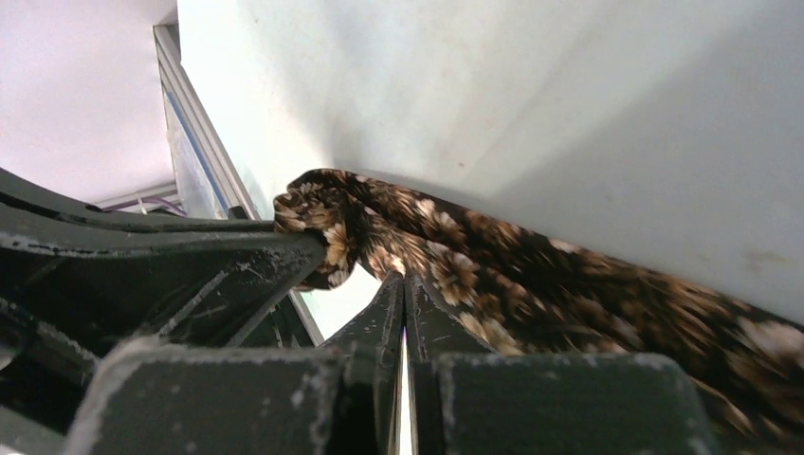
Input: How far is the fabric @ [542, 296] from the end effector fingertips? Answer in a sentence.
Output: Measured at the fingertips, my distance to the fabric is 5 cm.
